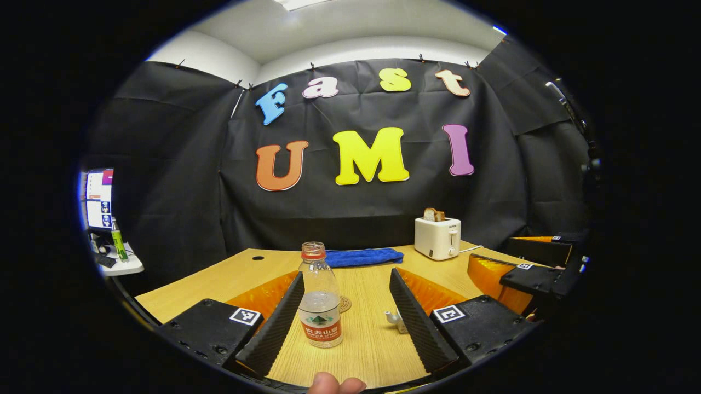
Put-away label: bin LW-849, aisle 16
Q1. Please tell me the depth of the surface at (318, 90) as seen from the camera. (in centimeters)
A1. ~82.3 centimeters.

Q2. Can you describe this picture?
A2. A gripper reaches around a plastic bottle on a wooden table, with a toaster and a blue cloth behind it and colorful letters on a black curtain.

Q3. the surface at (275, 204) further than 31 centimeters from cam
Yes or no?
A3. Yes.

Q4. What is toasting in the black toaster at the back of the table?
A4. The toaster is white, with bread in it.

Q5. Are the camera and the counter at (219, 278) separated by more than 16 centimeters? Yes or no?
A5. Yes.

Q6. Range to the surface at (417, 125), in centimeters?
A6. ~75.0 centimeters.

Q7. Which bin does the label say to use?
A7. Bin LW-849

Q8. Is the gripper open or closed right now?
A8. The gripper in front is open.

